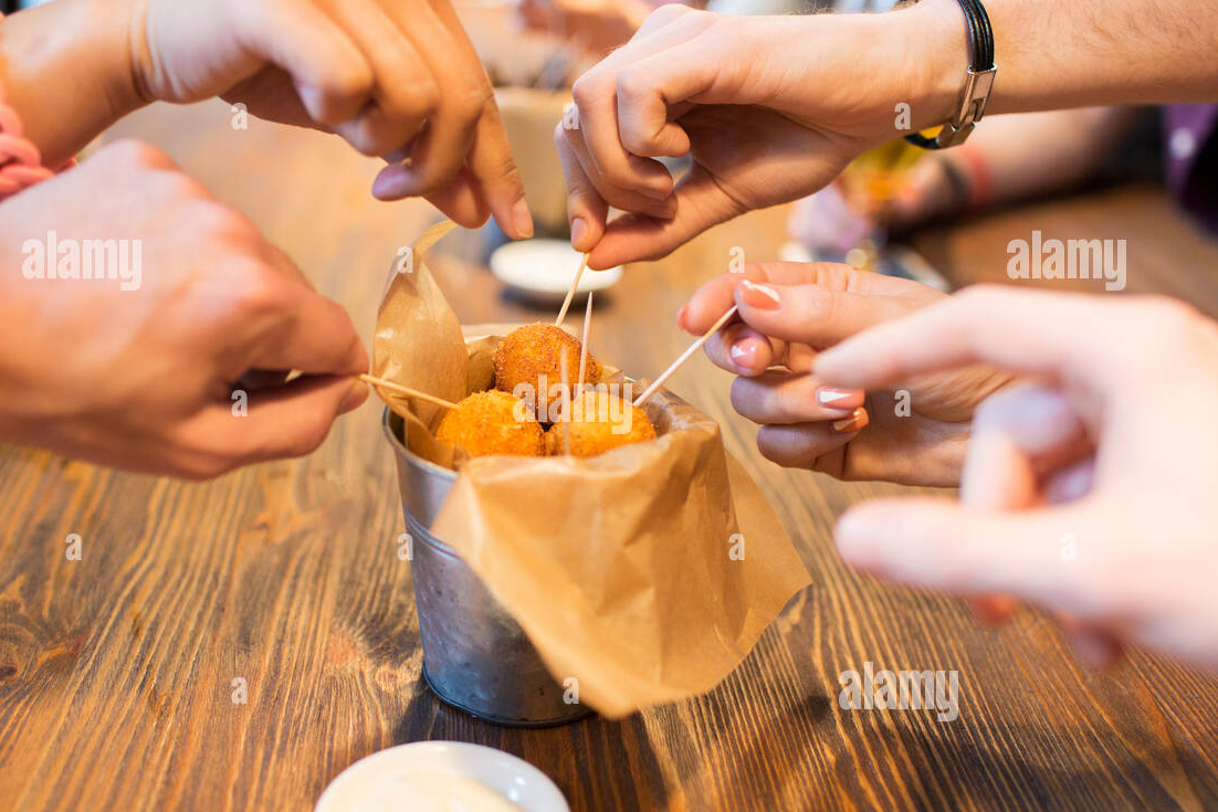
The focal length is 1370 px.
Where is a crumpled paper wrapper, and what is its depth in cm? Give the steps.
Position in the image: (592, 524)
Edges: (377, 320), (744, 657)
Size in the image = sqrt((744 - 377)**2 + (657 - 320)**2) = 498 px
True size ~ 15.3 cm
Distance from the camera = focal length * true size / size in the image = 1370 * 15.3 / 498 = 42.1 cm
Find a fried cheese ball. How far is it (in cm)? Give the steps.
Position in the image: (599, 425)
Edges: (544, 438), (646, 415)
Size in the image = sqrt((646 - 544)**2 + (438 - 415)**2) = 105 px
True size ~ 3.6 cm
Distance from the camera = focal length * true size / size in the image = 1370 * 3.6 / 105 = 47.0 cm
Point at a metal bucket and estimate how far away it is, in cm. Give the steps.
Position in the image: (466, 615)
Edges: (384, 411), (521, 725)
Size in the image = sqrt((521 - 384)**2 + (725 - 411)**2) = 343 px
True size ~ 11.3 cm
Distance from the camera = focal length * true size / size in the image = 1370 * 11.3 / 343 = 45.1 cm
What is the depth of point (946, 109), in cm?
58.2
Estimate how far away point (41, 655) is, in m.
0.489
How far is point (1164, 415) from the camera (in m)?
0.328
